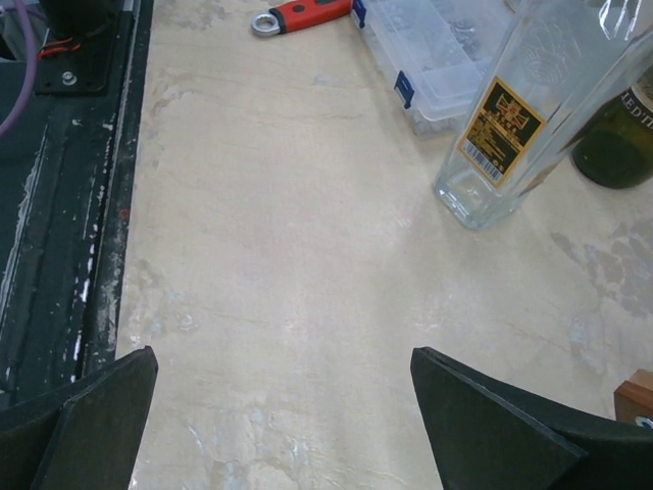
If the gripper's shell got scuffed by the bottle @ (581, 45), which side, left or right in the camera's view, would the scuff least likely be on?
A) right B) left
=> B)
After spinning the image a half circle, would the bottle @ (581, 45) lie left or right of centre?
A) right B) left
=> B)
